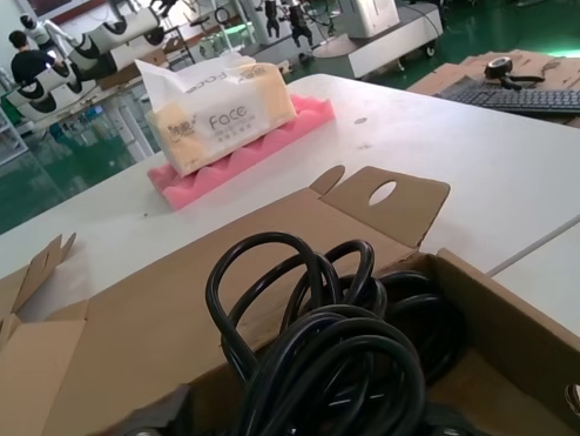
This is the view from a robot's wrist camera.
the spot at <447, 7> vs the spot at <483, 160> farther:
spot at <447, 7>
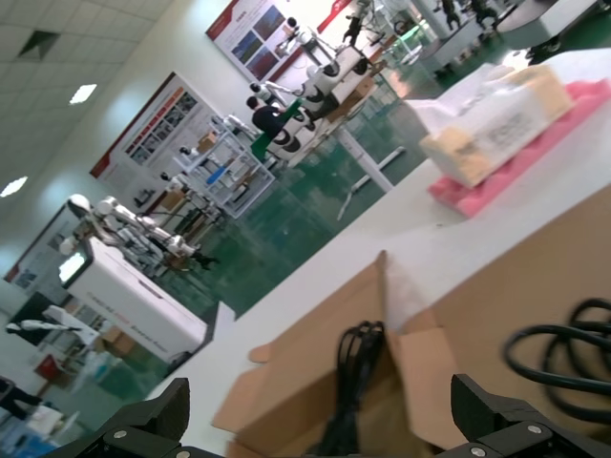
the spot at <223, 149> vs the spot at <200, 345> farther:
spot at <223, 149>
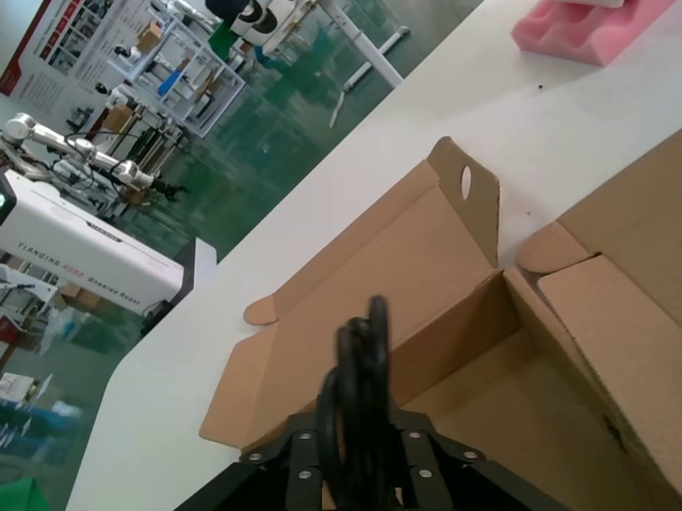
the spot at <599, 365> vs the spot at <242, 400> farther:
spot at <242, 400>
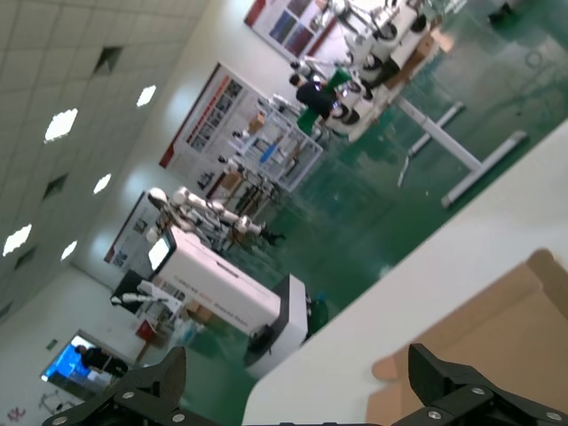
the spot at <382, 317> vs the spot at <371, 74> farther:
spot at <371, 74>
